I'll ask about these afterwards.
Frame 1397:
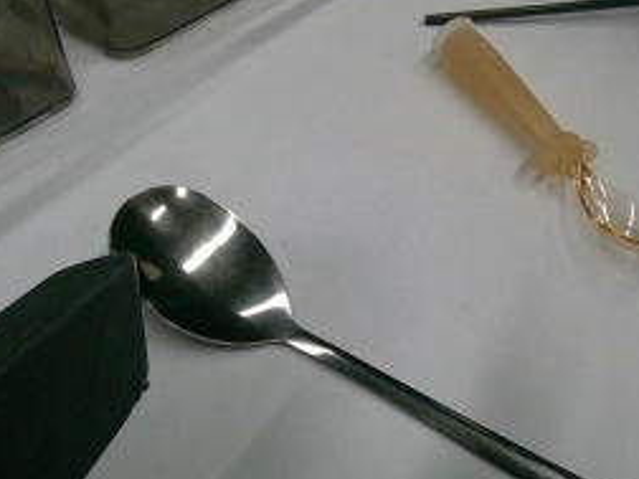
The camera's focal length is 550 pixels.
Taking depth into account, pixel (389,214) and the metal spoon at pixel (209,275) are 0.06 m apart.
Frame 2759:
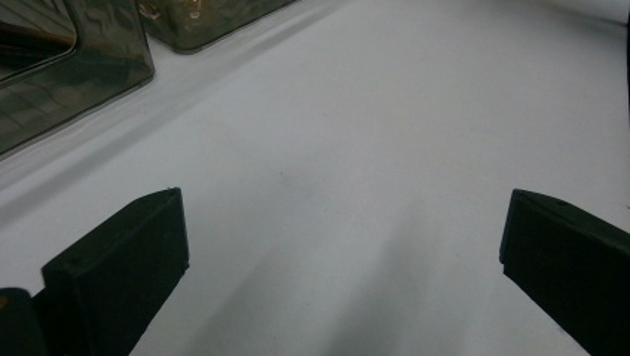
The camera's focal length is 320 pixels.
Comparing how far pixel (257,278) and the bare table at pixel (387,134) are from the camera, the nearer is pixel (257,278).
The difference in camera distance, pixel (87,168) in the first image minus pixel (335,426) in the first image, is 0.05 m.
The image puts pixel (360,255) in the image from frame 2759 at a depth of 0.14 m.
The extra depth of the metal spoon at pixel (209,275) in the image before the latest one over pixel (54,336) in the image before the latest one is 0.08 m.
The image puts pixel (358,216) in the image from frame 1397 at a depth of 0.17 m.
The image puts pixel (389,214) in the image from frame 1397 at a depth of 0.18 m.
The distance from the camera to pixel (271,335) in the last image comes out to 0.11 m.
